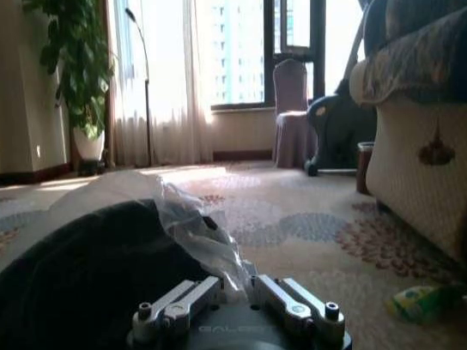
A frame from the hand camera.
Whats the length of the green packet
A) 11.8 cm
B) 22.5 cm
B) 22.5 cm
